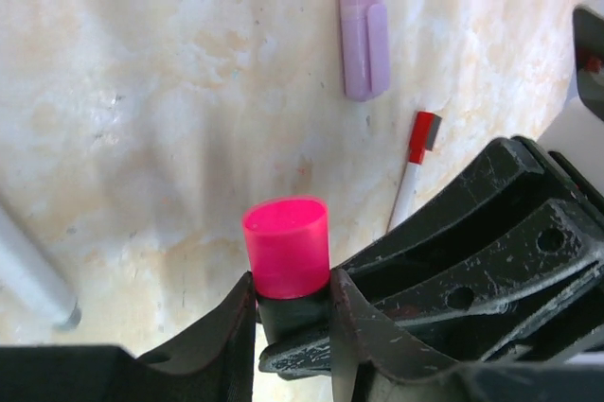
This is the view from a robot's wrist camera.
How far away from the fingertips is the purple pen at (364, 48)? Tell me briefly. 120 mm from the fingertips.
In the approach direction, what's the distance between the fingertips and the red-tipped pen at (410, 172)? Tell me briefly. That'd be 124 mm.
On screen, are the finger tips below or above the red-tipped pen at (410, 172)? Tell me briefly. The finger tips appear below the red-tipped pen at (410, 172) in the photo.
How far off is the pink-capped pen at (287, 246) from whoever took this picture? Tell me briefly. Depth: 126 mm.
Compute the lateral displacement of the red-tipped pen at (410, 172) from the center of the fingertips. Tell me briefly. About 77 mm right, I think.
